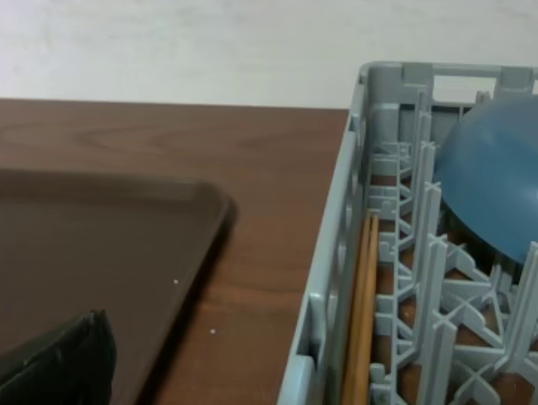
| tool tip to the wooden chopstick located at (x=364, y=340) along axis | 13 cm |
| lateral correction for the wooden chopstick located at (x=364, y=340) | Right |
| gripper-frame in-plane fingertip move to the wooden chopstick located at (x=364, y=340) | Right: 1 cm, then down: 13 cm |
